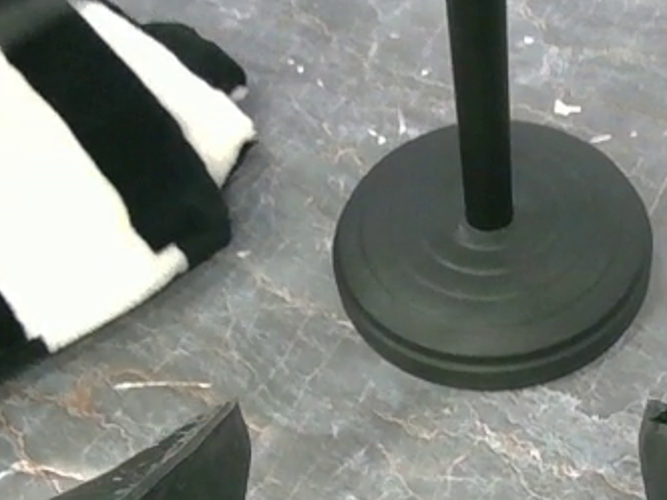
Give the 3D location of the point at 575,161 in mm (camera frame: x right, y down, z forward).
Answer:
(87, -32, 307)

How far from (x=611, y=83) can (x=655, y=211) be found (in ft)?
0.235

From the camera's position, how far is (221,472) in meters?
0.134

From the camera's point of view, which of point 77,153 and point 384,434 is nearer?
point 384,434

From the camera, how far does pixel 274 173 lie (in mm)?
355

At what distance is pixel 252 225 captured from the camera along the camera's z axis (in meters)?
0.340

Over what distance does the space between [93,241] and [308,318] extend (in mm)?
78

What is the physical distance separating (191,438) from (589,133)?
25.7 cm

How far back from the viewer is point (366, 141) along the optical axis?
0.359 m

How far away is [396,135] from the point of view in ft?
1.174

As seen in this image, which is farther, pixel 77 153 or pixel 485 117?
pixel 77 153

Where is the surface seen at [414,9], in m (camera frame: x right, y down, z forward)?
(0.039, -0.110, 0.407)

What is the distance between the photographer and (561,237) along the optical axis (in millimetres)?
287

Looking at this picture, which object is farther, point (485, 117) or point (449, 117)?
point (449, 117)

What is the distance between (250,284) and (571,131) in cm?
13.9

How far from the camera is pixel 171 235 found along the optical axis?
0.314m

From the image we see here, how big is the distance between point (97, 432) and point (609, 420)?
16.7 cm

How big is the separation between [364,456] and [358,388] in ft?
0.083

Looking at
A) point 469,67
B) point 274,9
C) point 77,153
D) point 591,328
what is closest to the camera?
point 469,67

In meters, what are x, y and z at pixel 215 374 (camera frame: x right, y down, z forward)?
(-0.039, 0.043, 0.300)

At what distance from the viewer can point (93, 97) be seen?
1.122ft

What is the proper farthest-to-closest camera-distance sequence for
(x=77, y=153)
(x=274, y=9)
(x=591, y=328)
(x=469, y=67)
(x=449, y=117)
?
(x=274, y=9), (x=449, y=117), (x=77, y=153), (x=591, y=328), (x=469, y=67)

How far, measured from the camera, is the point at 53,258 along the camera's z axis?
313 mm
